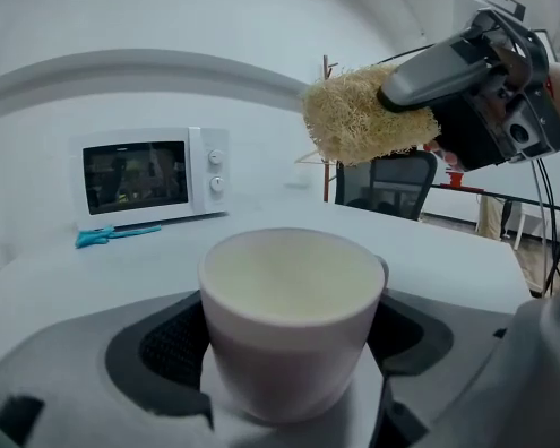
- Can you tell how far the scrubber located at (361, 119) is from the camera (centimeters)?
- roughly 8.8 centimetres
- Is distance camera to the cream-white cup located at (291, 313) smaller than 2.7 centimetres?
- no
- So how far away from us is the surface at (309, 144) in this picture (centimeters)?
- roughly 119.0 centimetres
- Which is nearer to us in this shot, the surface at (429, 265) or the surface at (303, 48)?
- the surface at (429, 265)
